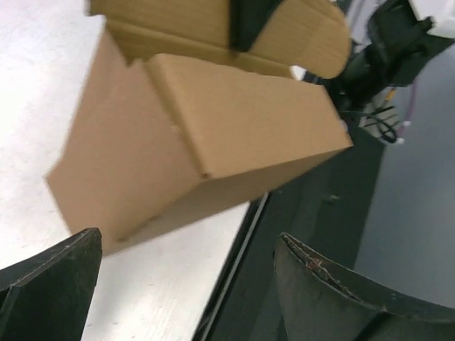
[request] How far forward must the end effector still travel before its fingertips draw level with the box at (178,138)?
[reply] approx. 8 millimetres
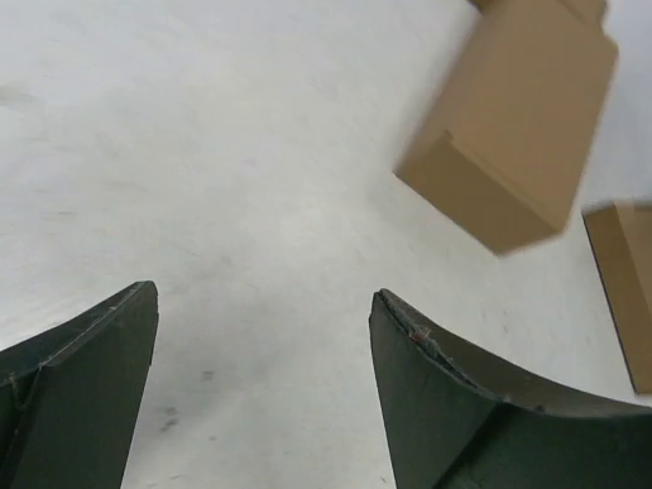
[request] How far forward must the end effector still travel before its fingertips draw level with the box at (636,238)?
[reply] approx. 137 millimetres
